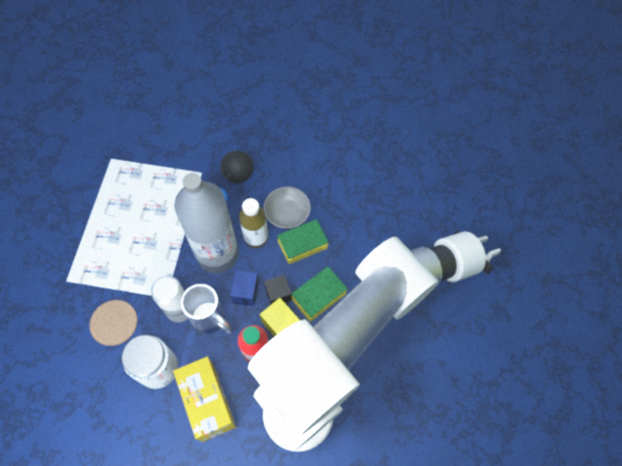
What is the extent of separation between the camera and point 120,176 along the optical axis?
1254 millimetres

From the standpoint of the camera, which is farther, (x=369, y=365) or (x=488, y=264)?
(x=369, y=365)

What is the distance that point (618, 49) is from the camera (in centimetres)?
143.2

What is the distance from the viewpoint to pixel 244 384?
3.518 ft

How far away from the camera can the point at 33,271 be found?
1159 millimetres

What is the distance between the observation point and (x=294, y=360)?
0.674 m

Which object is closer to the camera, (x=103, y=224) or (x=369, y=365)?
(x=369, y=365)

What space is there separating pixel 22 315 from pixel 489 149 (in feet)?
3.501

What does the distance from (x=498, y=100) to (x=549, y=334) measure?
1.889ft

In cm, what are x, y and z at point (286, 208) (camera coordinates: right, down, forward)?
(-5.4, -5.4, 122.5)

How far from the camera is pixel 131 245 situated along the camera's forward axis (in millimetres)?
1186

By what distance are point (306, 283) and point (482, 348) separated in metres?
0.370

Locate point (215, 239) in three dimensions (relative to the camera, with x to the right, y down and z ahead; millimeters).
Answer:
(-173, 11, 1015)

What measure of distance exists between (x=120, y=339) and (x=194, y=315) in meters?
0.149

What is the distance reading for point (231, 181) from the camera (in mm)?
1216

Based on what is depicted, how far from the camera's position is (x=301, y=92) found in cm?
135.9
